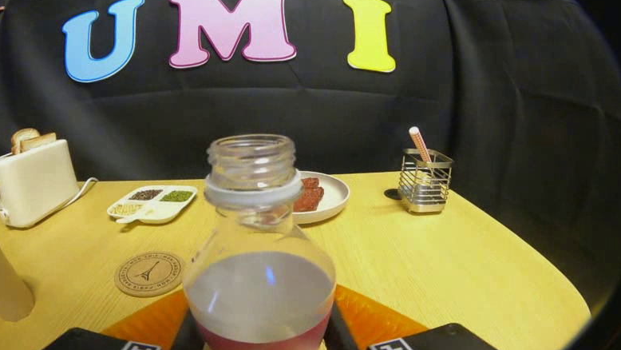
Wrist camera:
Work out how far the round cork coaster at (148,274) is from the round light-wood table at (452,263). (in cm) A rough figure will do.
Approximately 36 centimetres
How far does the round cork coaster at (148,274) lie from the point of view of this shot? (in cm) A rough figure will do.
Approximately 23 centimetres
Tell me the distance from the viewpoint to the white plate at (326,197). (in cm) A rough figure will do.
Approximately 46 centimetres
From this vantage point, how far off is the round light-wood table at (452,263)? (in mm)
Approximately 276 millimetres
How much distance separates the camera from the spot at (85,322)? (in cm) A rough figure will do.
Approximately 13 centimetres
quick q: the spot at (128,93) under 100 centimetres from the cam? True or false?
True
